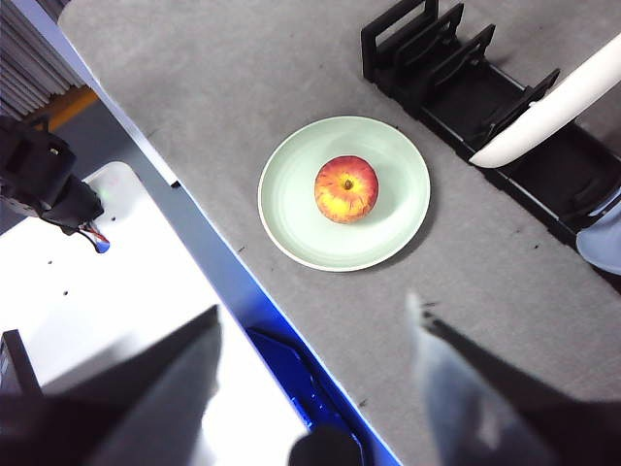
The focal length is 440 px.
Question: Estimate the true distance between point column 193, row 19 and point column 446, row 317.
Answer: Approximately 22.4in

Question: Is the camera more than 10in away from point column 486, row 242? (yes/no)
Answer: Yes

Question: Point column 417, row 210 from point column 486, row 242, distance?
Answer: Approximately 3.3in

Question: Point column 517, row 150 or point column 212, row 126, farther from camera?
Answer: Point column 212, row 126

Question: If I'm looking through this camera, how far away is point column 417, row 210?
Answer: Approximately 19.5in

